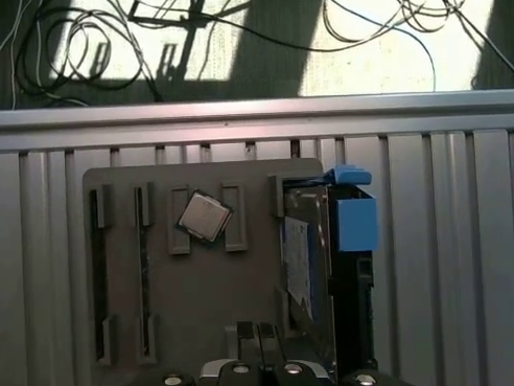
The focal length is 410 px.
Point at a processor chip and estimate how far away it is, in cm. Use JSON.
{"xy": [205, 217], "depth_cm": 34.3}
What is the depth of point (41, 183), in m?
0.360
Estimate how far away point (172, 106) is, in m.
0.365
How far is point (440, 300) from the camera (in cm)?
36.6
